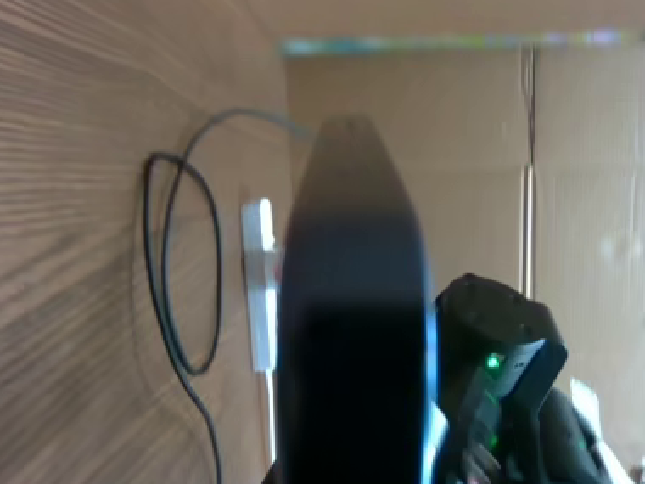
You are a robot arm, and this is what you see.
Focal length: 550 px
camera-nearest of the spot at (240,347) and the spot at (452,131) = spot at (240,347)
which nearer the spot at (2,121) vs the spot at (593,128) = spot at (2,121)
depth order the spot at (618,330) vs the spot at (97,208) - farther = spot at (618,330)
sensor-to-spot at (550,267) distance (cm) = 101.6
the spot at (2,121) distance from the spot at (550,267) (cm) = 96.5
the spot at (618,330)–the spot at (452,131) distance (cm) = 49.7
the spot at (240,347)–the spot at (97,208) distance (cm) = 32.3
